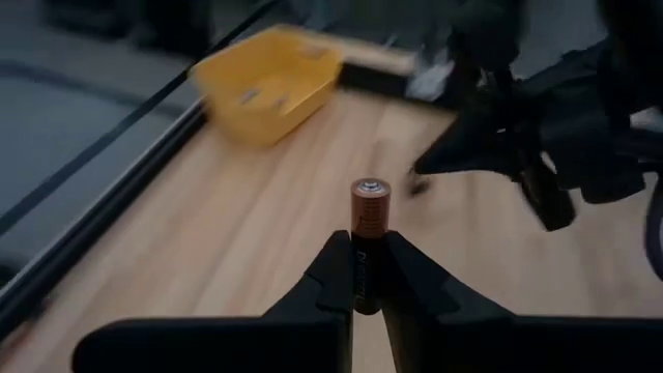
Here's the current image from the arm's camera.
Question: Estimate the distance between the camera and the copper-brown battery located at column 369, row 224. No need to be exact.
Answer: Approximately 9 centimetres.

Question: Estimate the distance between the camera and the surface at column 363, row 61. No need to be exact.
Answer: Approximately 64 centimetres.

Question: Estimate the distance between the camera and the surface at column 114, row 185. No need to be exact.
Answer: Approximately 37 centimetres.

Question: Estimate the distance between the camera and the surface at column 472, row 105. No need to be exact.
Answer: Approximately 25 centimetres.

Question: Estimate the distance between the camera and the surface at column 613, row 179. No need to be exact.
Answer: Approximately 19 centimetres.

